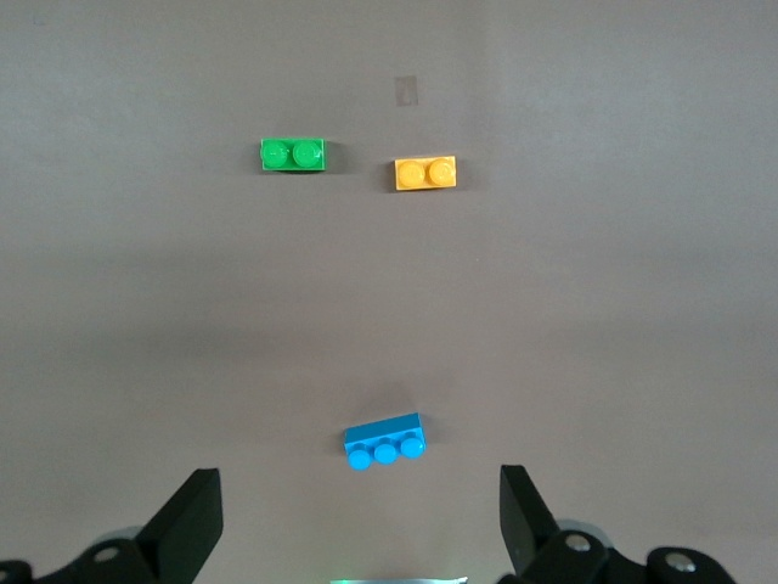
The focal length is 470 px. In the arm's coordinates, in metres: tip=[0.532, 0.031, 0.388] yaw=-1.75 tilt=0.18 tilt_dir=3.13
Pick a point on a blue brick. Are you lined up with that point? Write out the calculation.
Blue brick: pixel (384, 442)
Going straight down, the gripper lands at: (373, 261)
Gap right in the picture ≈ 0.009 m
Gap up in the picture ≈ -0.210 m
Picture right, in the arm's axes = (cos(yaw), sin(yaw)) = (cos(-1.75), sin(-1.75)) = (-0.178, -0.984)
Picture up, in the arm's axes = (-sin(yaw), cos(yaw)) = (0.984, -0.178)
Move = gap right × picture right + gap up × picture up = 0.009 × (-0.178, -0.984) + (-0.210) × (0.984, -0.178) = (-0.208, 0.029) m
Goal = tip + move = (0.532, 0.031) + (-0.208, 0.029) = (0.324, 0.060) m
Distance to move = √((-0.208)² + 0.029²) = 0.210 m
Lined up (within 0.02 m)? 0.210 ≥ 0.02, so no
